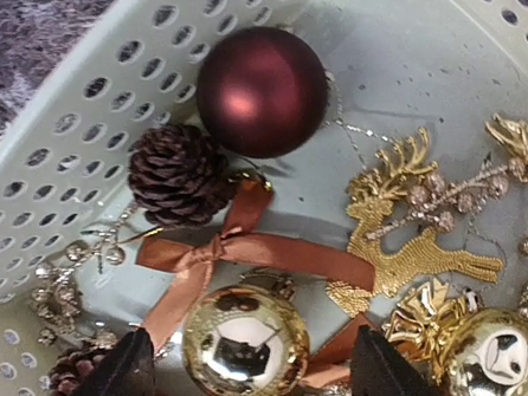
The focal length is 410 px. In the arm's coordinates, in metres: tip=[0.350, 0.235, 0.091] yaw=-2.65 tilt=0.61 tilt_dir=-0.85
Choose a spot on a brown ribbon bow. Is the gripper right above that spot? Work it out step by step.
Brown ribbon bow: pixel (236, 244)
Going straight down, the gripper lands at: (271, 311)
Gap right in the picture ≈ -0.015 m
Gap up in the picture ≈ 0.023 m
Picture right, in the arm's axes = (cos(yaw), sin(yaw)) = (cos(-2.65), sin(-2.65)) = (-0.882, -0.472)
Picture up, in the arm's axes = (-sin(yaw), cos(yaw)) = (0.472, -0.882)
Move = gap right * picture right + gap up * picture up = -0.015 * (-0.882, -0.472) + 0.023 * (0.472, -0.882) = (0.024, -0.013) m
New position = tip + move = (0.350, 0.235) + (0.024, -0.013) = (0.374, 0.222) m
Length of the move = sqrt(0.024^2 + (-0.013)^2) = 0.027 m
Lined up (within 0.02 m)? 0.027 >= 0.02, so no
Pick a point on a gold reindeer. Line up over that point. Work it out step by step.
Gold reindeer: pixel (375, 190)
Going straight down, the gripper lands at: (271, 311)
Gap right in the picture ≈ 0.041 m
Gap up in the picture ≈ 0.043 m
Picture right, in the arm's axes = (cos(yaw), sin(yaw)) = (cos(-2.65), sin(-2.65)) = (-0.882, -0.472)
Picture up, in the arm's axes = (-sin(yaw), cos(yaw)) = (0.472, -0.882)
Move = gap right * picture right + gap up * picture up = 0.041 * (-0.882, -0.472) + 0.043 * (0.472, -0.882) = (-0.016, -0.057) m
New position = tip + move = (0.350, 0.235) + (-0.016, -0.057) = (0.334, 0.178) m
Length of the move = sqrt((-0.016)^2 + (-0.057)^2) = 0.059 m
Lined up before the move (within 0.02 m)? 0.059 >= 0.02, so no
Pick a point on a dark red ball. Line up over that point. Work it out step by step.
Dark red ball: pixel (263, 82)
Going straight down, the gripper lands at: (271, 311)
Gap right in the picture ≈ -0.001 m
Gap up in the picture ≈ 0.079 m
Picture right, in the arm's axes = (cos(yaw), sin(yaw)) = (cos(-2.65), sin(-2.65)) = (-0.882, -0.472)
Picture up, in the arm's axes = (-sin(yaw), cos(yaw)) = (0.472, -0.882)
Move = gap right * picture right + gap up * picture up = -0.001 * (-0.882, -0.472) + 0.079 * (0.472, -0.882) = (0.038, -0.069) m
New position = tip + move = (0.350, 0.235) + (0.038, -0.069) = (0.388, 0.166) m
Length of the move = sqrt(0.038^2 + (-0.069)^2) = 0.079 m
Lined up before the move (within 0.02 m)? 0.079 >= 0.02, so no
